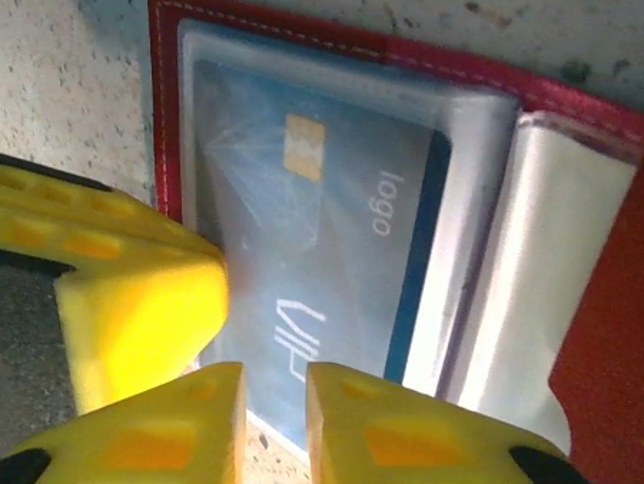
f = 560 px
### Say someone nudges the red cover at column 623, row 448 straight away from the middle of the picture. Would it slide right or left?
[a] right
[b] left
[a]

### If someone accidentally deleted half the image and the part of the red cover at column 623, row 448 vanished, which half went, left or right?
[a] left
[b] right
[b]

